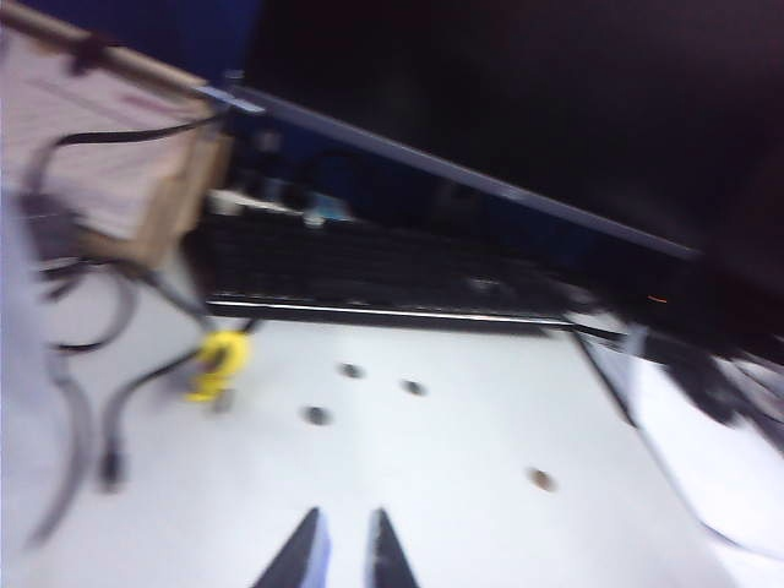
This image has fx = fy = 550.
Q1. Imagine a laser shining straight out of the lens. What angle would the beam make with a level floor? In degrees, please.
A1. 26

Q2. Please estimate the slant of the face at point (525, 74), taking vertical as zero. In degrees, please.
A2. 4

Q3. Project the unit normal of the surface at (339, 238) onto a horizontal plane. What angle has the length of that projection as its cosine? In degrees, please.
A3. 84

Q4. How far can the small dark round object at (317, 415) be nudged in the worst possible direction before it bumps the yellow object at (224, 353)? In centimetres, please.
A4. 5.4

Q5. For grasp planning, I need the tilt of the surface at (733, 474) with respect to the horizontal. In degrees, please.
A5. 1

